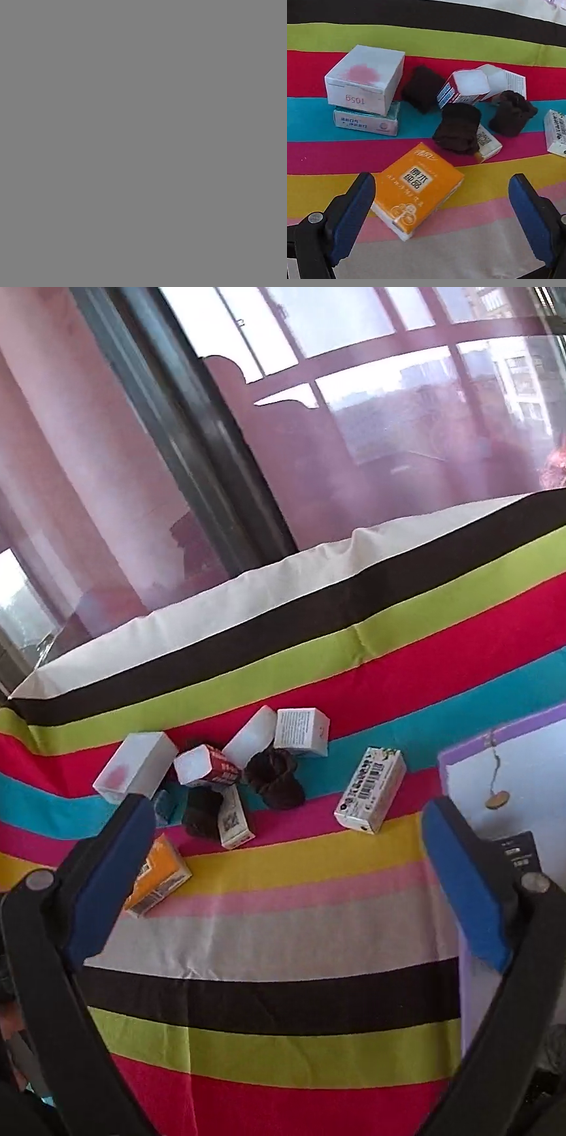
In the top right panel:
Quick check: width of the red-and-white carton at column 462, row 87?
Edge to edge, the red-and-white carton at column 462, row 87 spans 3.4 centimeters.
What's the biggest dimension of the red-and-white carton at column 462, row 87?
Judging from the image, the red-and-white carton at column 462, row 87 is about 5.5 centimeters long.
